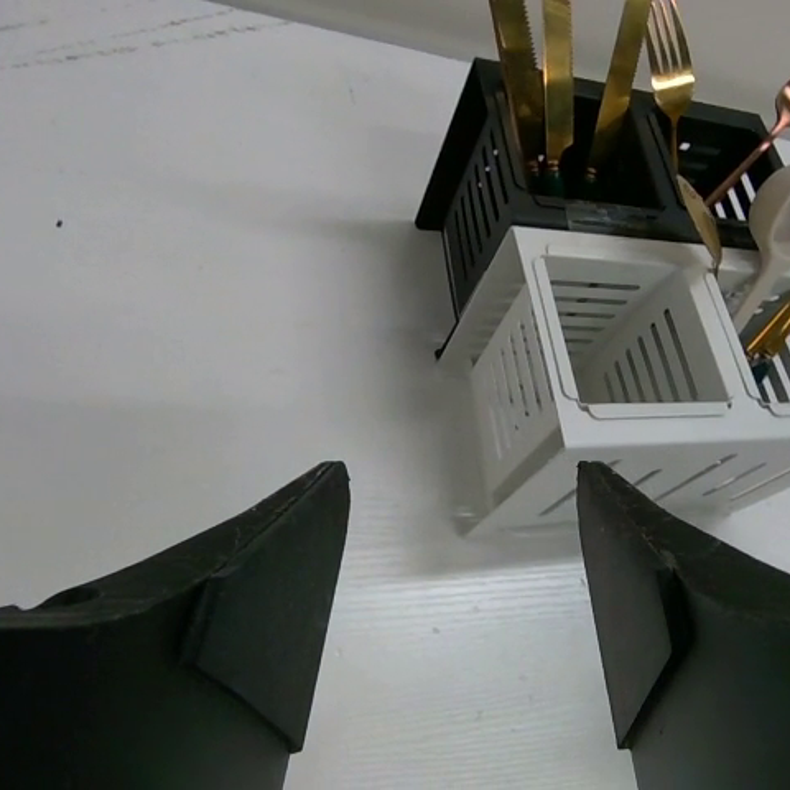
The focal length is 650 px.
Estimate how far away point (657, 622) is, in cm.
7.9
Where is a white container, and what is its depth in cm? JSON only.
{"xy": [594, 346], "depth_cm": 36.4}
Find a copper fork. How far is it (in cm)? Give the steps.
Position in the image: (667, 41)
Endpoints: (652, 87), (693, 81)
Apparent size = √((693 - 652)² + (87 - 81)²) = 41 px
Real size ≈ 2.3 cm
Depth = focal length · real size / apparent size = 650 · 2.3 / 41 = 36.5 cm
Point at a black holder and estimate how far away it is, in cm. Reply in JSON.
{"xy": [481, 193], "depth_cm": 34.9}
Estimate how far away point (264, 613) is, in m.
0.09
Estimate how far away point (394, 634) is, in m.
0.32
